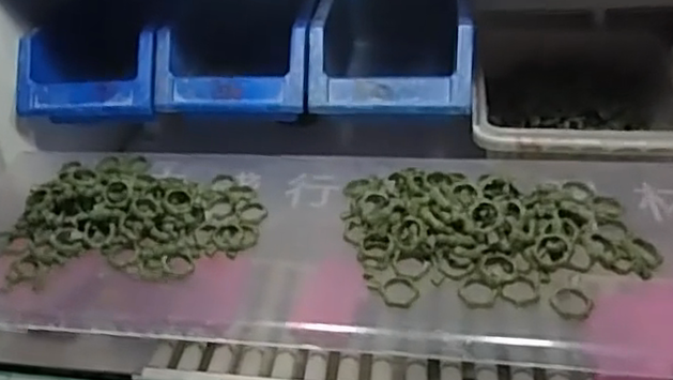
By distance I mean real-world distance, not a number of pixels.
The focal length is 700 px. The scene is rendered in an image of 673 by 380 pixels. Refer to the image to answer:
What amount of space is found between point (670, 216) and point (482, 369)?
0.16 m

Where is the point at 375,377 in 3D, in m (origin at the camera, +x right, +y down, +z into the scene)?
(0.025, 0.128, 0.497)

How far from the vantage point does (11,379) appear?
49.0cm

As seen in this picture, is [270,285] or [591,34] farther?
[591,34]

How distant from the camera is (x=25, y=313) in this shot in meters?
0.43

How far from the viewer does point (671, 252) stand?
553mm

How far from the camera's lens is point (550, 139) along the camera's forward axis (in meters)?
0.50

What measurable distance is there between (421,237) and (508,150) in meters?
0.13

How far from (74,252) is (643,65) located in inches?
19.26

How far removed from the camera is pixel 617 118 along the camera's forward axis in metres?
0.61

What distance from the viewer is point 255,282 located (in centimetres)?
57.5

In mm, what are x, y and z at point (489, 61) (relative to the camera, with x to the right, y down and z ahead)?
(137, -118, 638)

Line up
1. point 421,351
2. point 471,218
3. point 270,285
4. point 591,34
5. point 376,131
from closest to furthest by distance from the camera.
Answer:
point 471,218 < point 421,351 < point 270,285 < point 591,34 < point 376,131

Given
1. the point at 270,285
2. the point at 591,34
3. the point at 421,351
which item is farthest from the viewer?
the point at 591,34

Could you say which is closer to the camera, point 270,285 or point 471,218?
point 471,218

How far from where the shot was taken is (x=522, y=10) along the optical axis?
643 millimetres

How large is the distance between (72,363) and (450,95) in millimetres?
352

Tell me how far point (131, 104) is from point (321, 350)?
24.0 centimetres

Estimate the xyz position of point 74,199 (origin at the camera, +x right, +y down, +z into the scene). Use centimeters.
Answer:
(-17.7, 0.6, 45.9)

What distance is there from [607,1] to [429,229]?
1.114 feet

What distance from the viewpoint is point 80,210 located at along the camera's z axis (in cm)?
45.8

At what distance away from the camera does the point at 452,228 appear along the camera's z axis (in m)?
0.42
